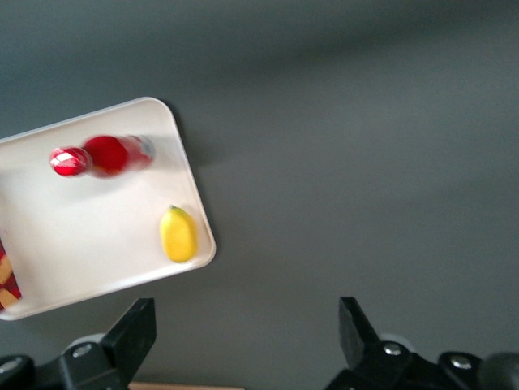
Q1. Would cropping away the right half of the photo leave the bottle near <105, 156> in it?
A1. yes

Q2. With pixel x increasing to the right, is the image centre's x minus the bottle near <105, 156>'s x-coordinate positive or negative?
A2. positive

